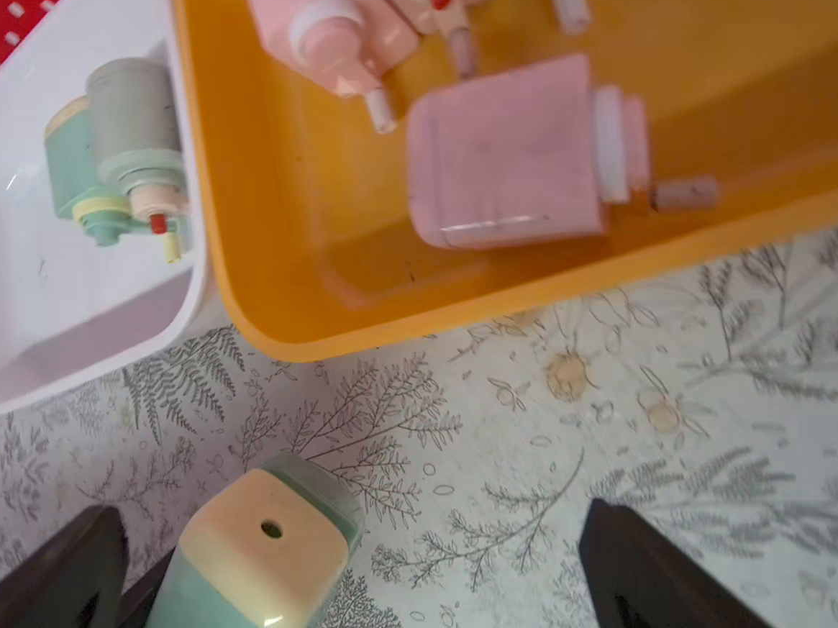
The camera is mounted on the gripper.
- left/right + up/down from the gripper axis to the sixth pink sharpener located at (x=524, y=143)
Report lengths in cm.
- 5.5 centimeters right, then 5.0 centimeters up
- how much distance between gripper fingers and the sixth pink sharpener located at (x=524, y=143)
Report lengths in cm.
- 11.9 centimeters
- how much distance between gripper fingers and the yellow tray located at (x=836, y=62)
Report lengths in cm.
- 22.9 centimeters
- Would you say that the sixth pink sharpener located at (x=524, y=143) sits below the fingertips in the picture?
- no
